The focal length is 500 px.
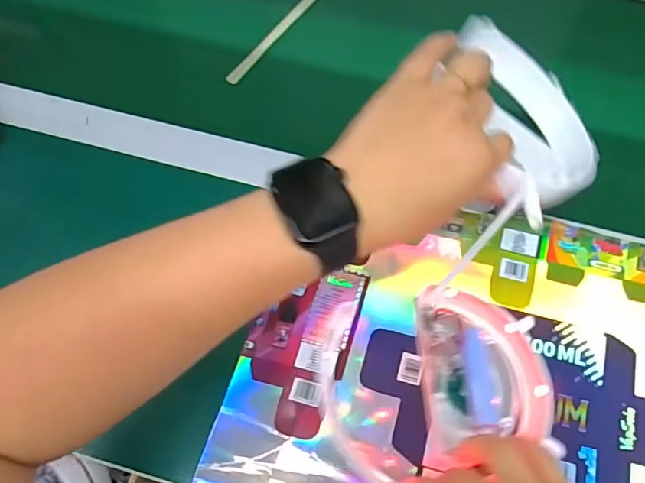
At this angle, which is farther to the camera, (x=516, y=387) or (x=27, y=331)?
(x=516, y=387)

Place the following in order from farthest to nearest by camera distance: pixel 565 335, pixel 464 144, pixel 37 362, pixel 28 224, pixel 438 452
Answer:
1. pixel 28 224
2. pixel 565 335
3. pixel 438 452
4. pixel 464 144
5. pixel 37 362

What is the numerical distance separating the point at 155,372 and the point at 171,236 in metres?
0.072

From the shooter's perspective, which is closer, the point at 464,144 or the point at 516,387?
the point at 464,144

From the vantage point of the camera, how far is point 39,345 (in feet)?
0.780

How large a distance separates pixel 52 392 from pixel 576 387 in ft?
1.129

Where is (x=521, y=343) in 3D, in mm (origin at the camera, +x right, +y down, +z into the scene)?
(146, 75, 354)

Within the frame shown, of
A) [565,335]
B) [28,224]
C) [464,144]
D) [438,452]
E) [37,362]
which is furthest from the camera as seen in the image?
[28,224]

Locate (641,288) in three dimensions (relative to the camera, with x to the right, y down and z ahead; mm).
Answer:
(263, 39, 395)

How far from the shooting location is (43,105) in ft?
1.591

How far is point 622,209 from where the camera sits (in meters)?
0.646

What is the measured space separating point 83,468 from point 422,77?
0.755 metres

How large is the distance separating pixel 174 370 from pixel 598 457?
0.973ft

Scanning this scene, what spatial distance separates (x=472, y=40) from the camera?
0.423 meters

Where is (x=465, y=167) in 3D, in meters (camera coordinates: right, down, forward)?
(0.078, -0.039, 0.272)

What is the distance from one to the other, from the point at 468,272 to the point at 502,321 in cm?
5.7

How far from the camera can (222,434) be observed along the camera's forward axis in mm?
357

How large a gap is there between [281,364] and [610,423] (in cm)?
24.8

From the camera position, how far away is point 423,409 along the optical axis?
35.9 cm

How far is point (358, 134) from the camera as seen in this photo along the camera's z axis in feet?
0.911

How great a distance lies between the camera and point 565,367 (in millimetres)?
370

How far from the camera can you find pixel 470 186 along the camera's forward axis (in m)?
0.279

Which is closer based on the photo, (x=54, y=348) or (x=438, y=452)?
(x=54, y=348)
